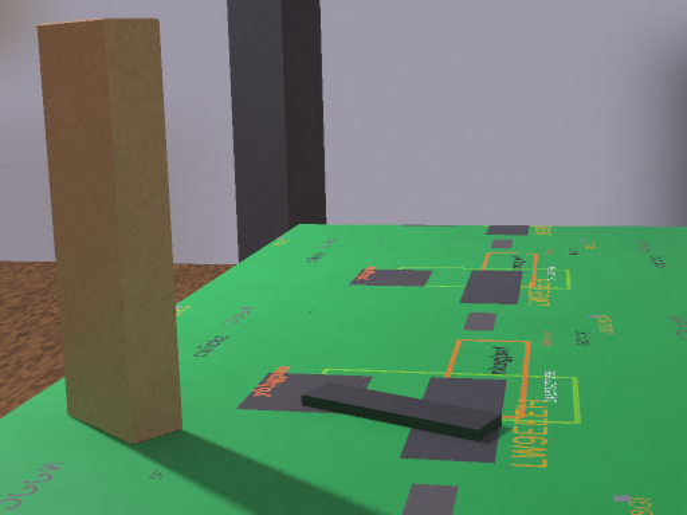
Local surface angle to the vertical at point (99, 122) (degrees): 0
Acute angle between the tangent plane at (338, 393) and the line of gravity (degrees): 90
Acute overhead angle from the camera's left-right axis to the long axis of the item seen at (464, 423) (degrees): 34
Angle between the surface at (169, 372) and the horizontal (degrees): 90
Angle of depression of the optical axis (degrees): 11
